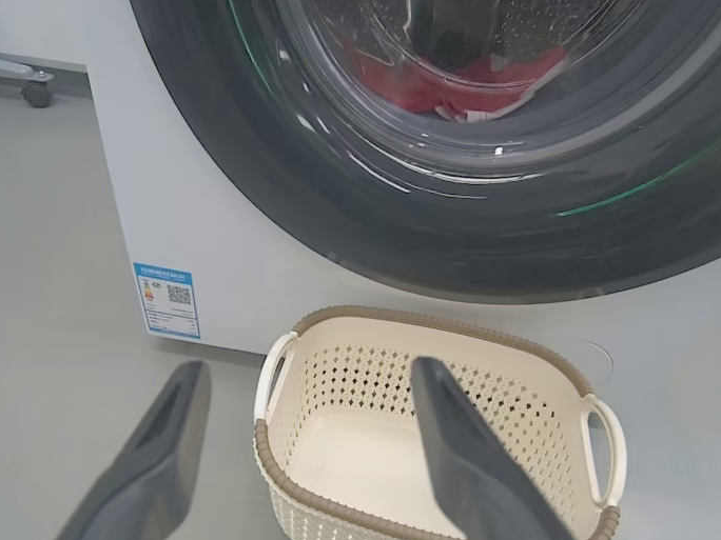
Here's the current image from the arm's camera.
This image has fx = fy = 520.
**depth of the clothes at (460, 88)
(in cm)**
Around 40.1 centimetres.

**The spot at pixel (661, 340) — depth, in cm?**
I'd estimate 48.7 centimetres.

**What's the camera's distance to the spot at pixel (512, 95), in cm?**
39.8 centimetres, roughly.

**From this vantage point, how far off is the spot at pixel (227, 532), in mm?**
438 millimetres from the camera.

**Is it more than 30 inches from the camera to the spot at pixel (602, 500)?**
no

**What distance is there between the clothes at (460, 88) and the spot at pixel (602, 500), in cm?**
31.6 centimetres or so.

